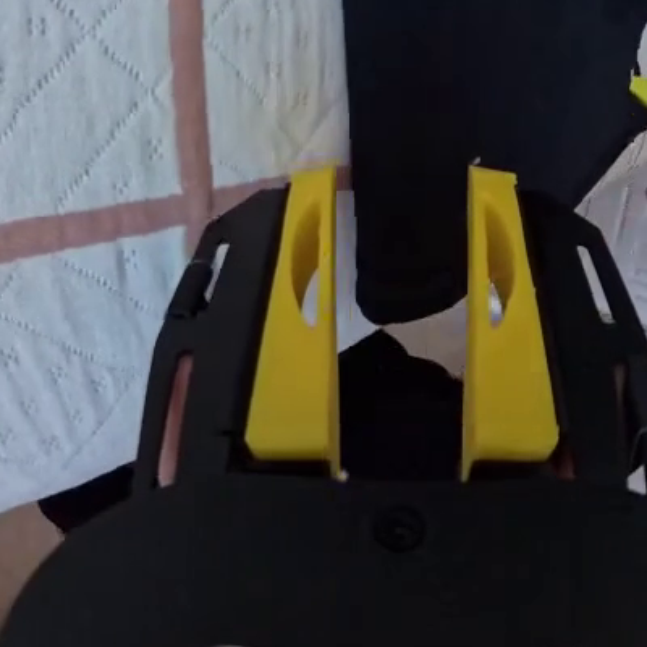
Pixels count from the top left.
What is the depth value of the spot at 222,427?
2.9 inches, roughly.
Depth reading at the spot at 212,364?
3.2 inches, roughly.
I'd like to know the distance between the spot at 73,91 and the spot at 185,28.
I get 1.6 inches.
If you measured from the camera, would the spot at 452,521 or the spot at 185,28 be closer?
The spot at 452,521 is nearer.
